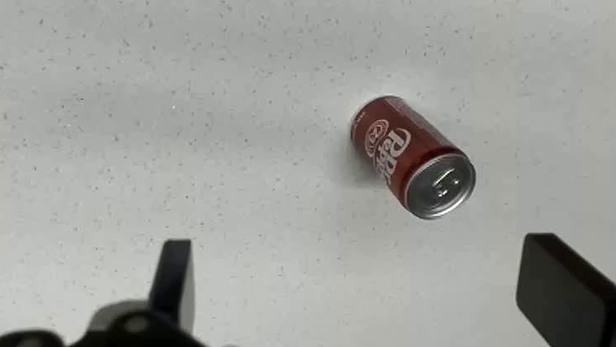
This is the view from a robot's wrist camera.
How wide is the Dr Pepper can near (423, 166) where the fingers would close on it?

approximately 5.3 cm

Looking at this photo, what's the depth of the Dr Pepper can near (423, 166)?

approximately 42.0 cm

